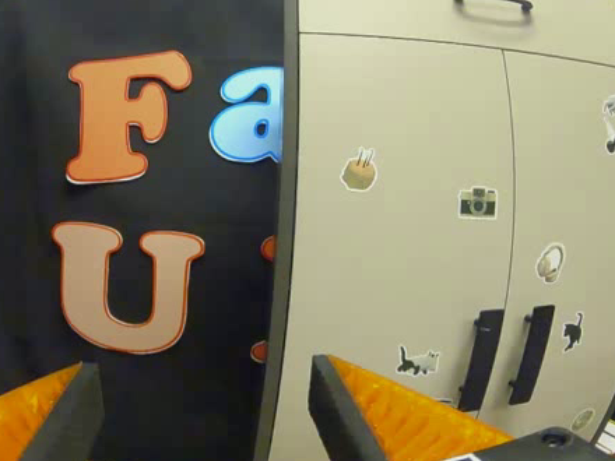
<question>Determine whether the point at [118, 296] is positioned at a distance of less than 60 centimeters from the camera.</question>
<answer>No</answer>
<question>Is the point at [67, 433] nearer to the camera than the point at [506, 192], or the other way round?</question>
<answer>The point at [67, 433]</answer>
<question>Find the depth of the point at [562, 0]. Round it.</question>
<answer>~47 centimeters</answer>
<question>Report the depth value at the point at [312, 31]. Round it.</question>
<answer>~46 centimeters</answer>
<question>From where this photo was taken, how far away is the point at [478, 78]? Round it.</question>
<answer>~47 centimeters</answer>
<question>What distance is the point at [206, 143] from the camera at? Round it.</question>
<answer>~84 centimeters</answer>
